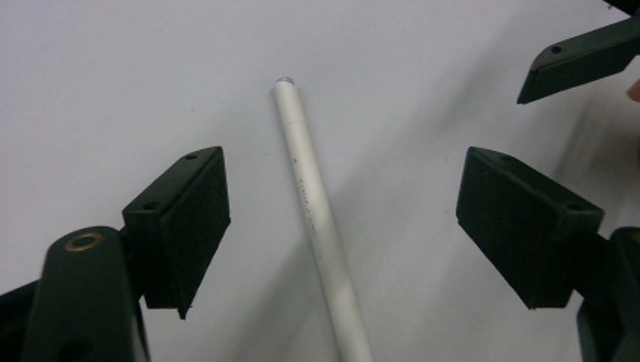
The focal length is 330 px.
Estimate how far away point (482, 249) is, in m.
0.096
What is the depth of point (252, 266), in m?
0.156
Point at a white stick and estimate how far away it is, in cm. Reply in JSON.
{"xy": [349, 331], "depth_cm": 13.9}
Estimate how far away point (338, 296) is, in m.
0.143
